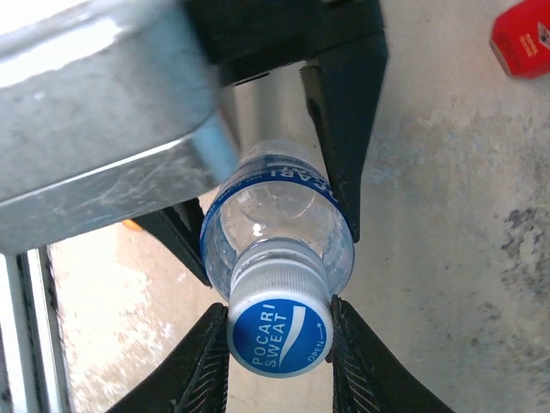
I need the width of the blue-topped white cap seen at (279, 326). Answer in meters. 0.025 m
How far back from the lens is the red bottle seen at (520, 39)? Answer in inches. 10.4 in from the camera.
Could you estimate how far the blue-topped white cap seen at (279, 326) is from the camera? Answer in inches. I'd estimate 3.4 in.
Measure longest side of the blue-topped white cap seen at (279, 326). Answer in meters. Best guess, 0.038 m.
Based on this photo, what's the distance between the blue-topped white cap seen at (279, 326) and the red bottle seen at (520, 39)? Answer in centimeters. My estimate is 30.8 cm.
